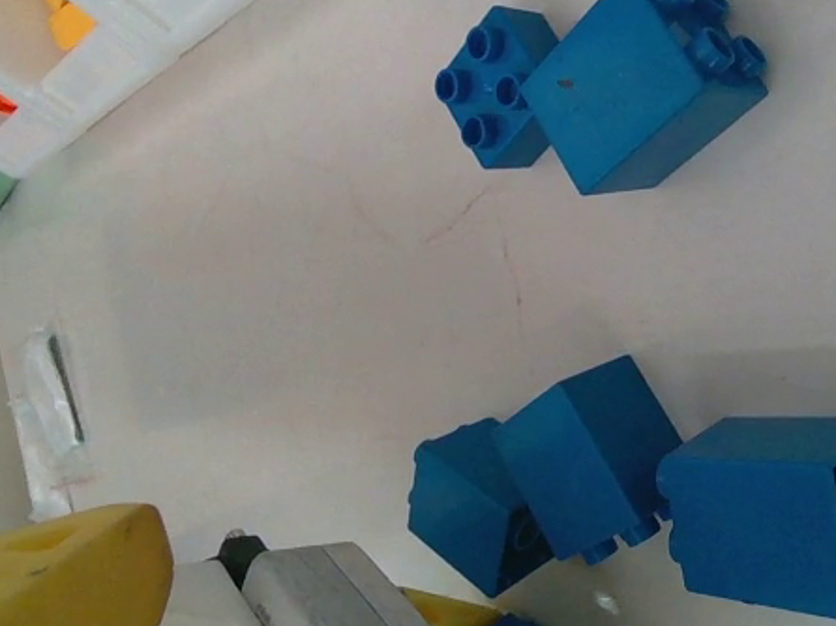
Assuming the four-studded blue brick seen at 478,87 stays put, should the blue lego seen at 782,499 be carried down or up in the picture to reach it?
Up.

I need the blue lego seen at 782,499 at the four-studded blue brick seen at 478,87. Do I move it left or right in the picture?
Left.

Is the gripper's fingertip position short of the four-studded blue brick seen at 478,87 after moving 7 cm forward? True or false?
True.

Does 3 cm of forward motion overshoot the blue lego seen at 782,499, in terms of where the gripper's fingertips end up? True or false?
False.

